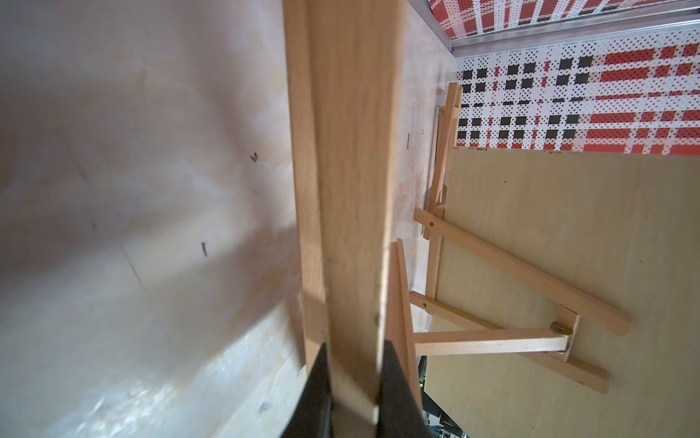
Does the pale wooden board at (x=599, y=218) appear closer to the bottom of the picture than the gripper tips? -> no
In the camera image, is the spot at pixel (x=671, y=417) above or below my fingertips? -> below
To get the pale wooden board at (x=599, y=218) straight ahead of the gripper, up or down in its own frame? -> down
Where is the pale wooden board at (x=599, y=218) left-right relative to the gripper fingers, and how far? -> right 0.256 meters
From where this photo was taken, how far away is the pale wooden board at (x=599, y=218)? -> 0.256 meters
